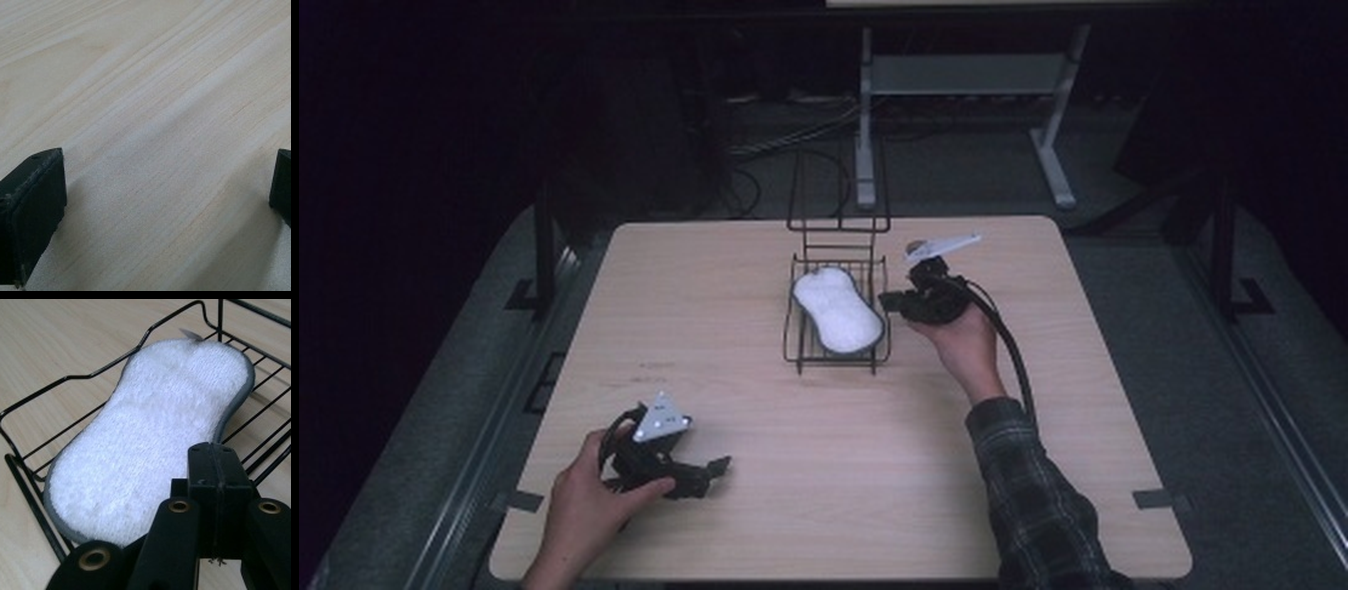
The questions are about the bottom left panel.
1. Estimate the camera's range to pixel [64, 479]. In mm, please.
151 millimetres
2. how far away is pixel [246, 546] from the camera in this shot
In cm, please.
7.0 centimetres
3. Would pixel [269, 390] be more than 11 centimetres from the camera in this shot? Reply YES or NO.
YES
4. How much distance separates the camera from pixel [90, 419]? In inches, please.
9.7 inches
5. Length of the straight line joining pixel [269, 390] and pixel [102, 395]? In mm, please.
157 millimetres
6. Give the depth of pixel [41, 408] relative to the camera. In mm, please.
269 millimetres
